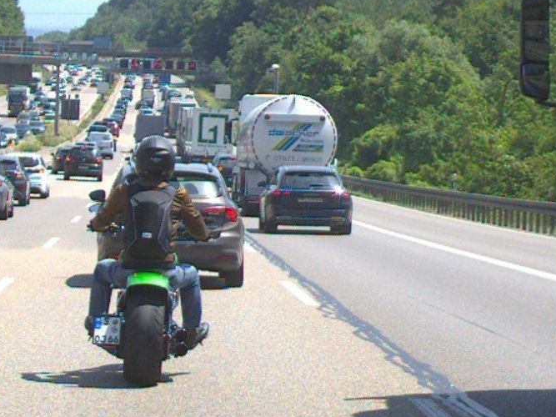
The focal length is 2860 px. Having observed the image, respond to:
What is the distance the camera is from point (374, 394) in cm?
1889

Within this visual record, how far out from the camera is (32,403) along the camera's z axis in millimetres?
17826

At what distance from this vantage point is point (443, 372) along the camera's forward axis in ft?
67.8

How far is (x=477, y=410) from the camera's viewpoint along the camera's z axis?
17.4 meters

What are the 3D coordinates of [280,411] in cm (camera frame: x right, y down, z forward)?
(1, 123, 1746)

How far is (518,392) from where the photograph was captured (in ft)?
62.9

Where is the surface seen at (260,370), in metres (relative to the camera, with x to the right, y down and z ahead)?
(-0.13, 1.18, 20.87)

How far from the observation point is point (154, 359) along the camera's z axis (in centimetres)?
1820

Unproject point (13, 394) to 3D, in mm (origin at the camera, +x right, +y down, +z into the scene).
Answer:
(-1705, 1195, 18414)

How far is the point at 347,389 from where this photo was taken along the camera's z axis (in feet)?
62.9

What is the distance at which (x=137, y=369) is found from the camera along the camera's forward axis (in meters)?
18.3

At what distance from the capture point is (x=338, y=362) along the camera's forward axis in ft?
71.5
